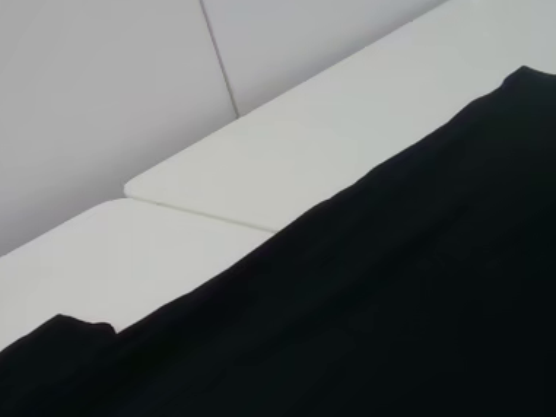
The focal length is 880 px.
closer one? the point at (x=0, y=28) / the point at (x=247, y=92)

The point at (x=0, y=28)

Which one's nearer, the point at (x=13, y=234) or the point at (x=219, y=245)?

The point at (x=219, y=245)

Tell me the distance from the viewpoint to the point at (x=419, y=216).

60.8 centimeters

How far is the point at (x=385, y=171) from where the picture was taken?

69.5 centimeters

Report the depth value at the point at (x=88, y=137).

86.6 centimeters

